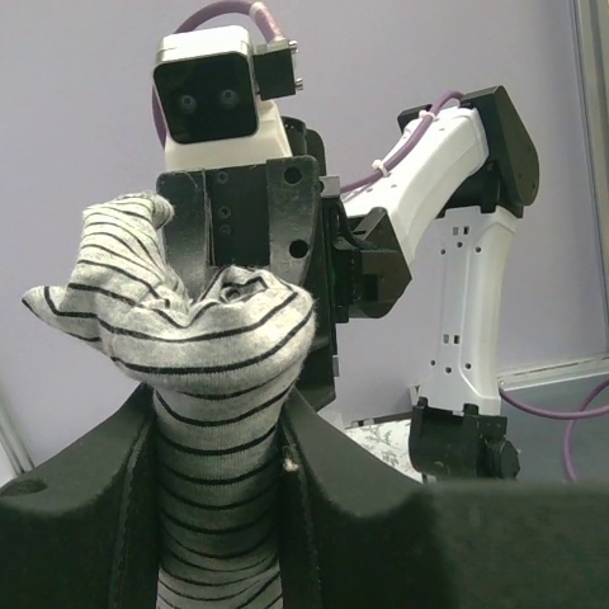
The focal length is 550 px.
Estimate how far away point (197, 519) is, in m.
0.105
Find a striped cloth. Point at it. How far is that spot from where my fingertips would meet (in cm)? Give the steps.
Where the fingertips would meet: pixel (222, 379), depth: about 14.9 cm
Striped cloth: pixel (213, 348), depth: about 9.5 cm
Ahead = object depth - fingertip depth = 9.5 - 14.9 = -5.4 cm
Right of the fingertips: about -0.1 cm
Down from the fingertips: about -1.2 cm
Total distance = sqrt(ahead^2 + right^2 + down^2) = sqrt((-5.4)^2 + (-0.1)^2 + (-1.2)^2) = 5.5 cm
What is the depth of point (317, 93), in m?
0.722
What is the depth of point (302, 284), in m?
0.212
